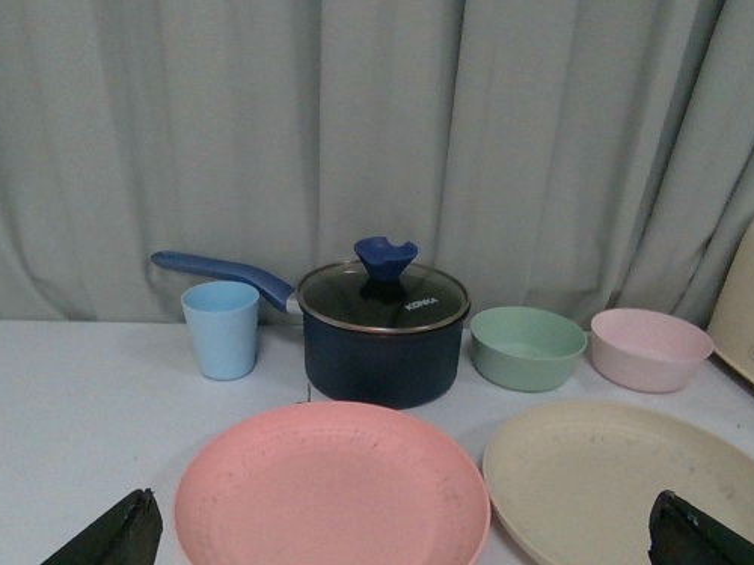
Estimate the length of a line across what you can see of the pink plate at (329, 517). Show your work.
Physical size ≈ 22.0 cm
Opposite edges: (175, 516), (489, 516)
Apparent size = 489 − 175 = 314 px
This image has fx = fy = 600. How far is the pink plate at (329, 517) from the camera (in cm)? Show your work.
Distance = focal length × physical size ÷ apparent size = 600 × 22.0 ÷ 314 = 42.0 cm
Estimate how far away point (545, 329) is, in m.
0.668
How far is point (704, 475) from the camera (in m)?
0.484
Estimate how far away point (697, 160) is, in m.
0.591
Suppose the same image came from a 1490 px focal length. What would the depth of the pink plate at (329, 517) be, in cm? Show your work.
Distance = focal length × physical size ÷ apparent size = 1490 × 22.0 ÷ 314 = 104.4 cm
